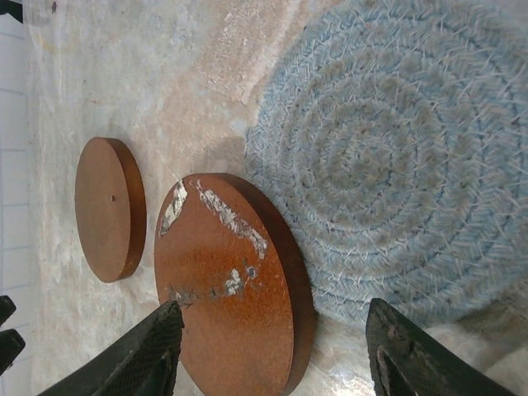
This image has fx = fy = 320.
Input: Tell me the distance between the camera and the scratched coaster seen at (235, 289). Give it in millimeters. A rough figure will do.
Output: 132 mm
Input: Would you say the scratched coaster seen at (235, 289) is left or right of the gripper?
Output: left
